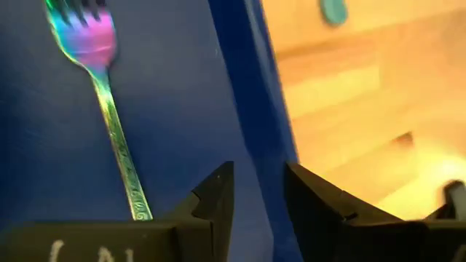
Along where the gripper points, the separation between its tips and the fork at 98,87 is 1.1 in.
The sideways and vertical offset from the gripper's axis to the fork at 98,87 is 3.2 in to the left and 1.4 in up.
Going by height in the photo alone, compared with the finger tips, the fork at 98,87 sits higher.
